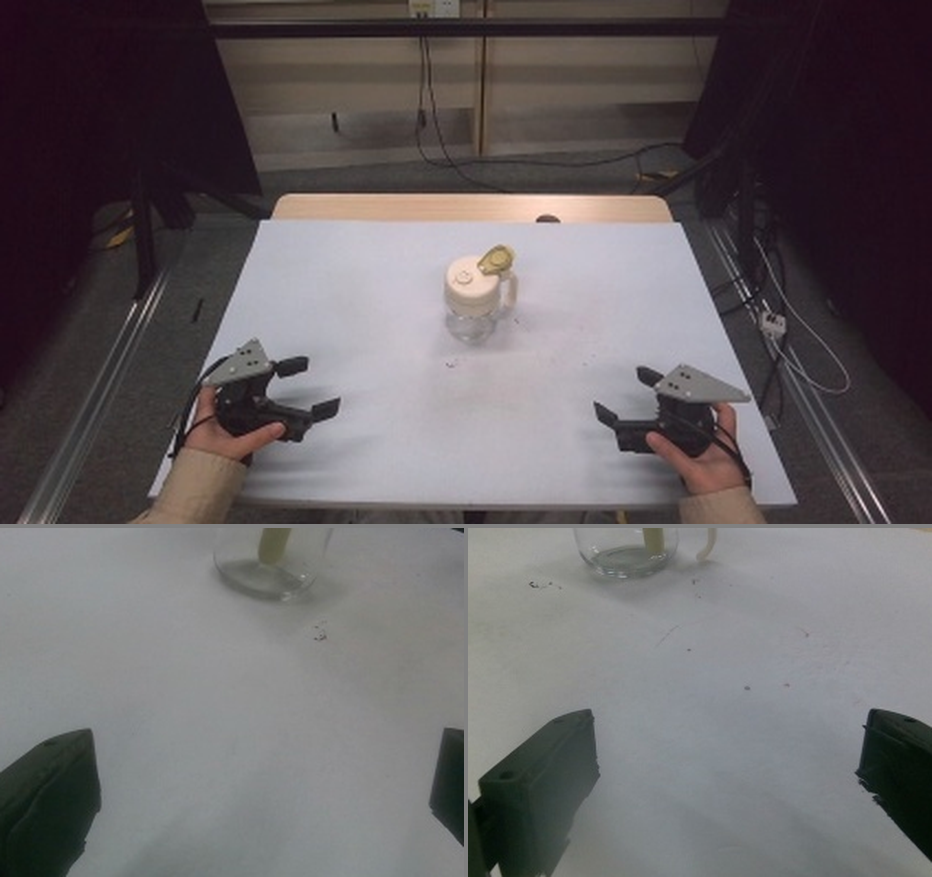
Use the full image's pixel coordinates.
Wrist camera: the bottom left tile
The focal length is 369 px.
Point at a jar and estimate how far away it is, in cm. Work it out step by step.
Location: (246, 572)
Endpoints: (216, 559), (322, 559)
Apparent size = 322 - 216 = 106 px
True size ≈ 8.0 cm
Distance from the camera = focal length * true size / apparent size = 369 * 8.0 / 106 = 27.8 cm
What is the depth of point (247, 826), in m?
0.15
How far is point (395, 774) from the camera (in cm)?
18.5
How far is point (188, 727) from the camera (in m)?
0.18
